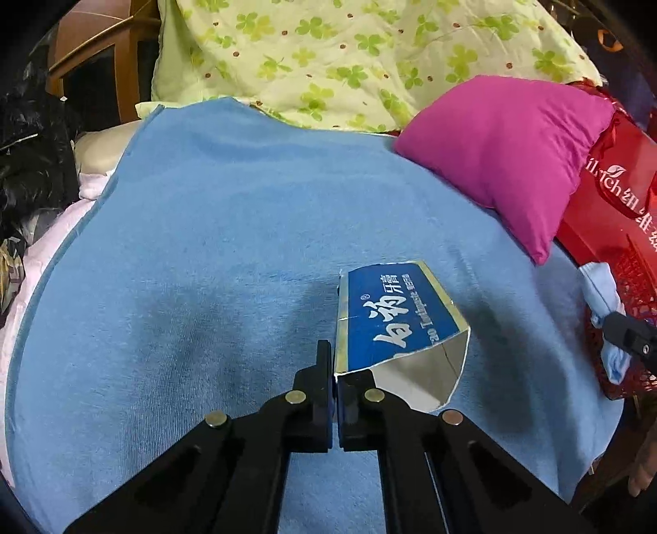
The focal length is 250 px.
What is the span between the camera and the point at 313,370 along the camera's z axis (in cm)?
9.7

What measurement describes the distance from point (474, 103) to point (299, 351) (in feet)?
1.560

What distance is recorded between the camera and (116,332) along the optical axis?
6.03 inches

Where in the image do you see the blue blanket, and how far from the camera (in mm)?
(230, 255), 223 mm

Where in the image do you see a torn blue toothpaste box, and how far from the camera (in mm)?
(394, 324), 114 mm

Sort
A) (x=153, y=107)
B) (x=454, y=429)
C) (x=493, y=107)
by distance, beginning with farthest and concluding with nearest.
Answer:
(x=153, y=107), (x=493, y=107), (x=454, y=429)

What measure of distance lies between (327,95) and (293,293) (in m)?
0.670

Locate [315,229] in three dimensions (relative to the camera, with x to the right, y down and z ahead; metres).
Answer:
(-0.012, -0.054, 0.254)

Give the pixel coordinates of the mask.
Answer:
[604, 300]

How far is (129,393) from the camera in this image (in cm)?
12.5

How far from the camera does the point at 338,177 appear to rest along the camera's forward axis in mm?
335

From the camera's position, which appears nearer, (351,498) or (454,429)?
(454,429)

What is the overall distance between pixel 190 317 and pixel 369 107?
758 millimetres

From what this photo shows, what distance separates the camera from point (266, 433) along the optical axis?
0.062 metres

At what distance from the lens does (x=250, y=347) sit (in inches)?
6.58

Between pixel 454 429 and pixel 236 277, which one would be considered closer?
pixel 454 429

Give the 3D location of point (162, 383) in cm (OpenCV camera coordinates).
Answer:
(-11.5, 7.0, 13.7)

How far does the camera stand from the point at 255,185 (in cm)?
30.5

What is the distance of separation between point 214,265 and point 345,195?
179 mm

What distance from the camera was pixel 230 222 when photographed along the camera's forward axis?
254mm
